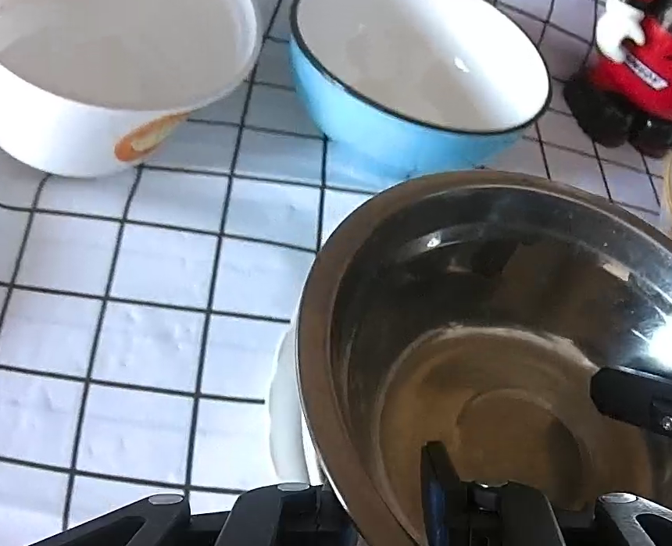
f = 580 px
[request] the depth at the point at (140, 140)? Answer in a sentence.
[reply] The depth is 251 mm.
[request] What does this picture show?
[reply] It shows a close view of a robot gripper at a shiny metal bowl, with a blue bowl, a white container and a small red and black figure nearby.
[request] Quick one: depth of pixel (19, 156)? Answer in a sentence.
[reply] I'd say 245 mm.
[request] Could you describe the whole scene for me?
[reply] A large shiny metal bowl fills the lower right, with black gripper parts reaching over its near edge. Behind it are a light blue bowl with a white inside and dark rim, and a white container with an orange mark on its side. A red, black and white figure stands in the top right corner, and everything rests on a white surface with dark grid lines.
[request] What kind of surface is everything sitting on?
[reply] A white surface with a dark grid pattern.
